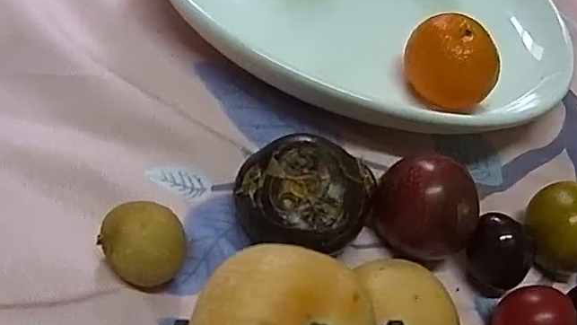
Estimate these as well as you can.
> Measuring sideways from the large orange at (453, 62), which edge of the frame, left or right, could a ruler reach in the shortest distance?
right
> Suppose the picture is shown in a mirror. Does the pale yellow fruit at (408, 294) then appear on the left?
yes
